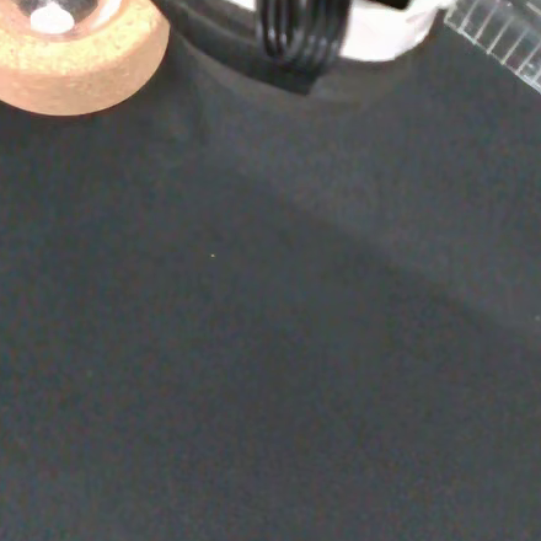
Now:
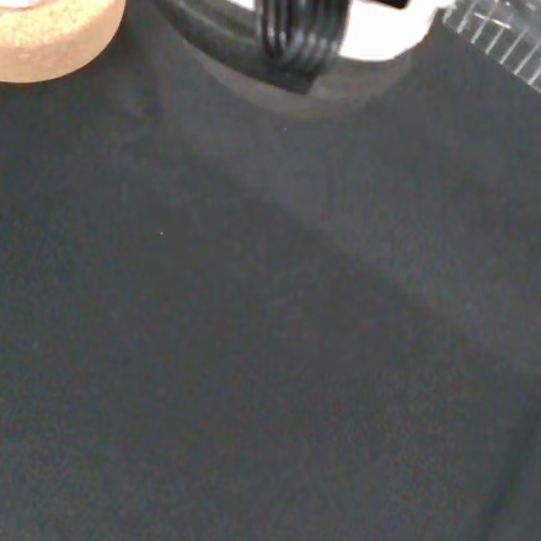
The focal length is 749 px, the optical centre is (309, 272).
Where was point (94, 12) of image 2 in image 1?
[137, 38]
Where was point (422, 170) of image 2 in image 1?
[477, 180]
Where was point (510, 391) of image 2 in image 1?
out of view
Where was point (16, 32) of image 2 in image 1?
[62, 61]
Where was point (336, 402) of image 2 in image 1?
[402, 424]
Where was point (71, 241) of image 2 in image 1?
[123, 267]
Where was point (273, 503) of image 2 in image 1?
[341, 534]
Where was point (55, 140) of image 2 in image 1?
[105, 169]
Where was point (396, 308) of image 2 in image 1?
[460, 322]
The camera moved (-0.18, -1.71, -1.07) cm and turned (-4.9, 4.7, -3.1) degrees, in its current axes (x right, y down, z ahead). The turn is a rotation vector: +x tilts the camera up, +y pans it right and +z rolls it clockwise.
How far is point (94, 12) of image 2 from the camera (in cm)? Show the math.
In image 1: (137, 38)
Lens distortion: small
Without the rotation = (137, 38) rotated by (4.9, -4.7, 3.1) degrees = (80, -52)
Shift in y = -52 - 12 = -64 px
Pixels from centre = -52 - 272 = -324 px
Depth = (focal length · move down - pixels from centre · move ahead) / shift = (749 · (-1.71) - (-324) · (-1.07)) / (-64) = (-1280.79 - 346.68) / (-64) = -1627.47 / (-64) = 25.4 cm
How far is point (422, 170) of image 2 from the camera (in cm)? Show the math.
In image 1: (477, 180)
Lens distortion: small
Without the rotation = (477, 180) rotated by (4.9, -4.7, 3.1) degrees = (422, 124)
Shift in y = 124 - 170 = -46 px
Pixels from centre = 124 - 272 = -148 px
Depth = (focal length · move down - pixels from centre · move ahead) / shift = (749 · (-1.71) - (-148) · (-1.07)) / (-46) = (-1280.79 - 158.36) / (-46) = -1439.15 / (-46) = 31.3 cm
